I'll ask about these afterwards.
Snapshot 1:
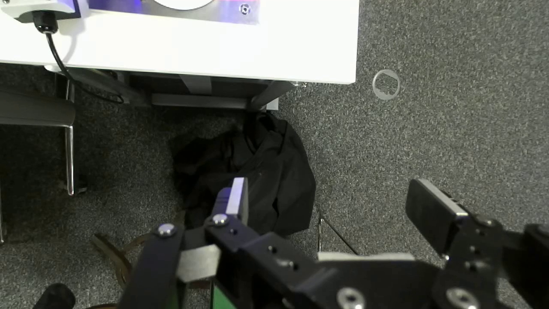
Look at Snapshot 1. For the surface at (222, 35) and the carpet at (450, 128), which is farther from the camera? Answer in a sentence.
The farther one is the carpet at (450, 128).
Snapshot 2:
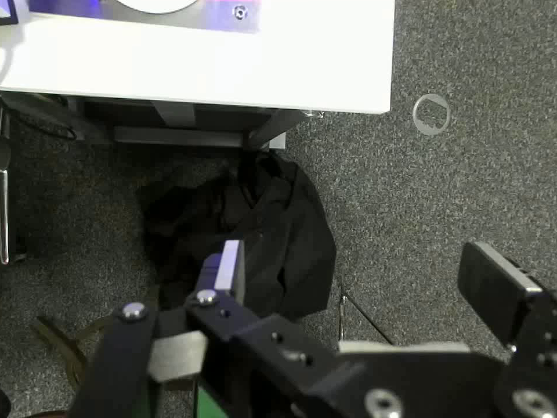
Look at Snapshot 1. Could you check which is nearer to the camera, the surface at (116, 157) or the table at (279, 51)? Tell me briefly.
the table at (279, 51)
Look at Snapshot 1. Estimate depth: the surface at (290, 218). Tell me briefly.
Around 112.7 centimetres.
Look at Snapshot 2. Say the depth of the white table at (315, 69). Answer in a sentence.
I'd say 57.6 centimetres.
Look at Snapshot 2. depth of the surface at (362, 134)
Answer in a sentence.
The camera is 132.7 centimetres from the surface at (362, 134).
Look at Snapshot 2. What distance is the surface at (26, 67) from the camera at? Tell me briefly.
Depth: 50.8 centimetres.
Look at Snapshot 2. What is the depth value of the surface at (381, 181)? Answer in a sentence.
The camera is 134.8 centimetres from the surface at (381, 181).
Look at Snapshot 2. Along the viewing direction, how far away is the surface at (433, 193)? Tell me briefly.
Looks like 138.7 centimetres.
